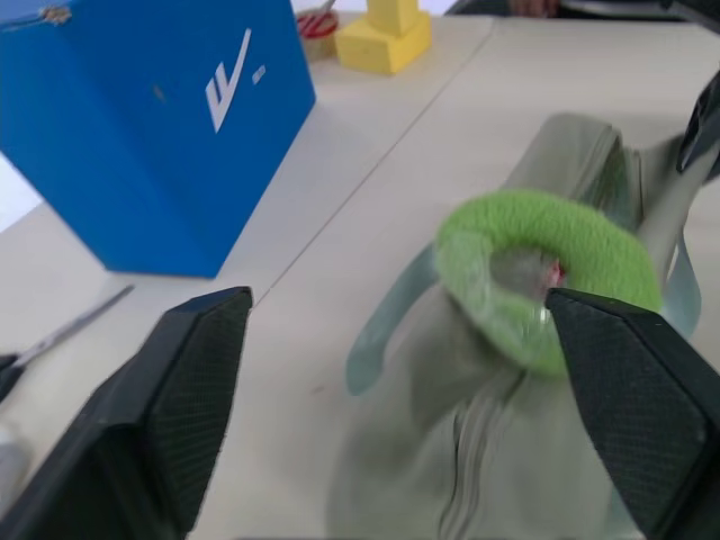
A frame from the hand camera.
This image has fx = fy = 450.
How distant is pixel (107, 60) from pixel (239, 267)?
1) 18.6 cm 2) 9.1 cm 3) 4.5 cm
1) 18.6 cm
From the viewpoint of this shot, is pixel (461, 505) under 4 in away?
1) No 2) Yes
1) No
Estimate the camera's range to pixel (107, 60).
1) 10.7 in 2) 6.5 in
1) 10.7 in
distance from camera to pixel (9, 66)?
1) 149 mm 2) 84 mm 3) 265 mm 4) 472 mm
3) 265 mm
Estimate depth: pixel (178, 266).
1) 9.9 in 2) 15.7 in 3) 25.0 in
2) 15.7 in
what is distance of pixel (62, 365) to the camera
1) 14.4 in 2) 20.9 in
1) 14.4 in
